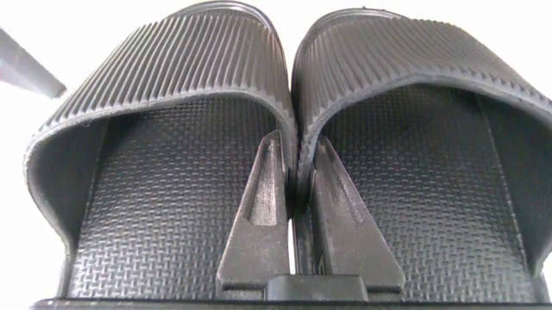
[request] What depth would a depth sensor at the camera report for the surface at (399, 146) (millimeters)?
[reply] Close to 156 mm.
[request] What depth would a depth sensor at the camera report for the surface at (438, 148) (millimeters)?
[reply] Close to 156 mm.
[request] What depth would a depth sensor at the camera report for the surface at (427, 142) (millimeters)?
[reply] Close to 157 mm.
